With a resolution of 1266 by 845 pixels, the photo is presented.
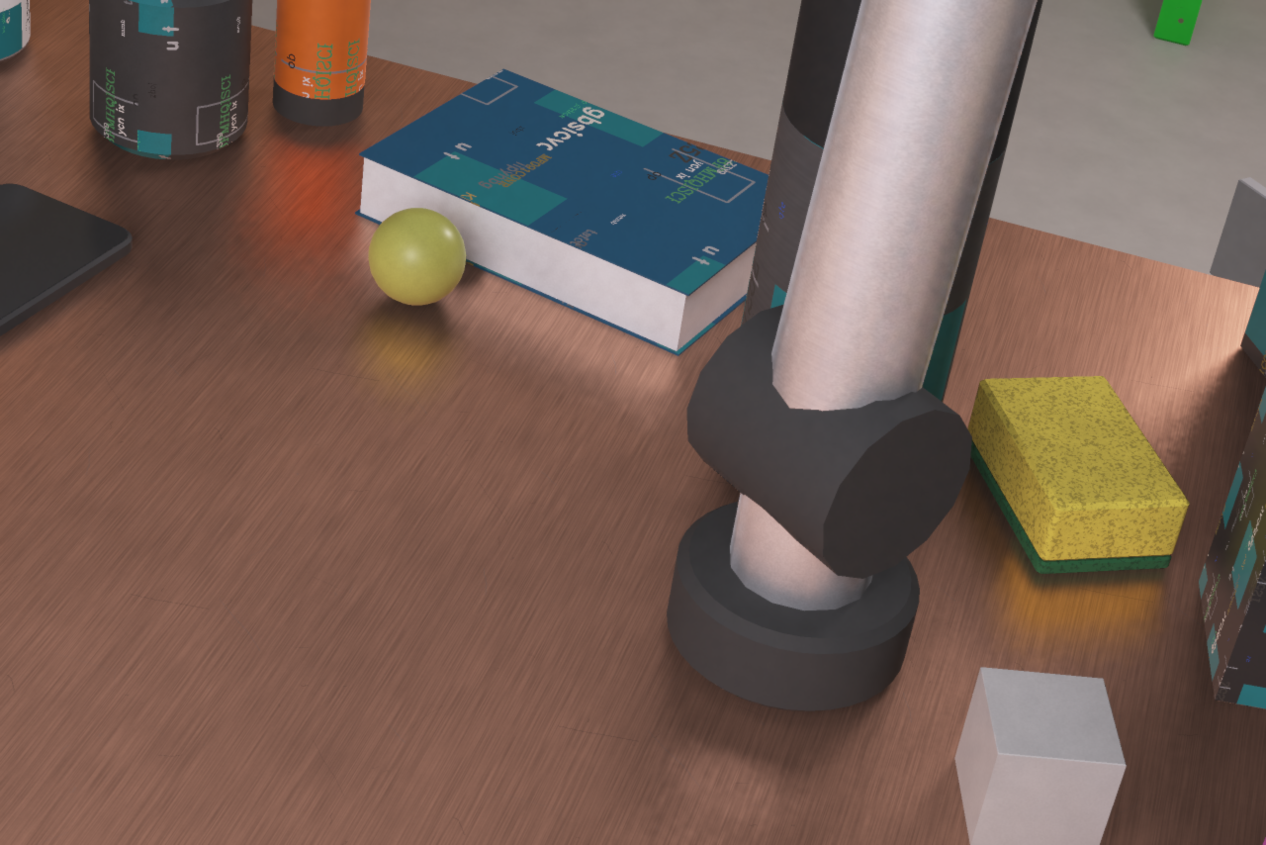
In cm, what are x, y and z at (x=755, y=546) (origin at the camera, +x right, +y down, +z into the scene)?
(4.4, 4.4, 83.6)

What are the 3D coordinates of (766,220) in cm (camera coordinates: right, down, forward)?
(5.2, -8.0, 91.9)

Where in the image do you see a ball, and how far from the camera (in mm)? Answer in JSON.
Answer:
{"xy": [416, 256], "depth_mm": 1008}

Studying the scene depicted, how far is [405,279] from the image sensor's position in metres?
1.012

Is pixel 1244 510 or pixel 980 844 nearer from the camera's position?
pixel 980 844

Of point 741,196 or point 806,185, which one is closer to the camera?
point 806,185

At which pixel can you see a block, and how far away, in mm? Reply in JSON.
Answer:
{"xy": [1039, 759], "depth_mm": 779}

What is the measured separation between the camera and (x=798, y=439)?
2.608ft

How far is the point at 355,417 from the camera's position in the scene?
3.155 feet

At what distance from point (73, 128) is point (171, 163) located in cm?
5.6

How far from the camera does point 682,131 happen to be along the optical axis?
8.285ft

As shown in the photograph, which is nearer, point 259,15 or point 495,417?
point 495,417

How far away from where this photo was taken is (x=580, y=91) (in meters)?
2.570

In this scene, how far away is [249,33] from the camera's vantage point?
110.6 centimetres

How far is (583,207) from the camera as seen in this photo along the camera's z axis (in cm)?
106.2

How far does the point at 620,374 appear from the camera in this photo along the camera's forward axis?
1013 millimetres

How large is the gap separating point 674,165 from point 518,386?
0.167 metres

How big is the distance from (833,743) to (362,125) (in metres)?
0.469

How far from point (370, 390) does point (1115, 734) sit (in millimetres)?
351
